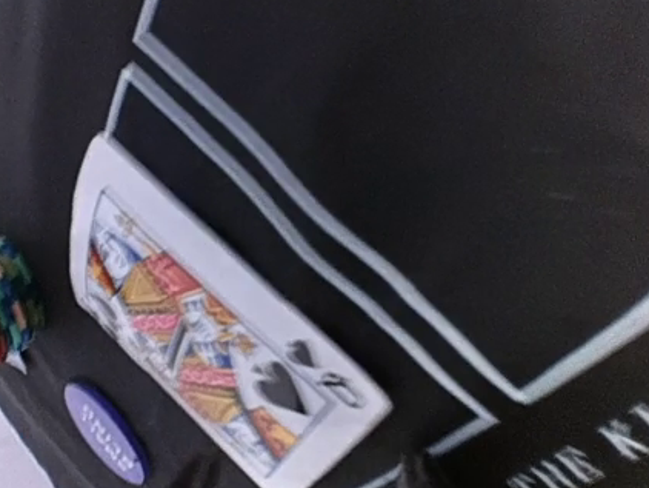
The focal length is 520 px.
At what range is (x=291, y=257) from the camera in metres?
0.09

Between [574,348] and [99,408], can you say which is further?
[99,408]

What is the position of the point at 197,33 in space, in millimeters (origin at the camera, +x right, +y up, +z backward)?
(-22, 36, -83)

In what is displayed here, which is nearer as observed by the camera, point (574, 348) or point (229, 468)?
point (574, 348)

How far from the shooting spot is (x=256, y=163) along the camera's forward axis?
0.09 meters

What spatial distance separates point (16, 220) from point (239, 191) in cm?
11.3

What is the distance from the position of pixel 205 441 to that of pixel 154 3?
0.11 meters

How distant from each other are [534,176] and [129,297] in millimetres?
99

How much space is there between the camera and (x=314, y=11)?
7.0 cm

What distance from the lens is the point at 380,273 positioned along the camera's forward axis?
82 millimetres

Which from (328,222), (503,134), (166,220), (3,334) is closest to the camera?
(503,134)

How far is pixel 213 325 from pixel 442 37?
75 millimetres

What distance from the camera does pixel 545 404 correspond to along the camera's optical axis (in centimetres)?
7.4

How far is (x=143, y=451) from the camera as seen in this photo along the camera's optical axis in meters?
0.17

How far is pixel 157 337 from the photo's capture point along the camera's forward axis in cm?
12.3

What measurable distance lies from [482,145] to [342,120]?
2.1 cm

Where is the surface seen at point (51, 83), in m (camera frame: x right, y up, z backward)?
(-0.068, 0.039, -0.115)

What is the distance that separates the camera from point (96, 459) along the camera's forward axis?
0.21 metres

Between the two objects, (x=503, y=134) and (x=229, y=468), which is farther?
(x=229, y=468)

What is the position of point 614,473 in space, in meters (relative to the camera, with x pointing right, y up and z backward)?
(0.047, -0.038, -0.071)

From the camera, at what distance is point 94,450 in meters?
0.19

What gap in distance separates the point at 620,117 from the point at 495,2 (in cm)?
2.0

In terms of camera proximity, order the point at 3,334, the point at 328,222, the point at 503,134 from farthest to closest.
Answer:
1. the point at 3,334
2. the point at 328,222
3. the point at 503,134
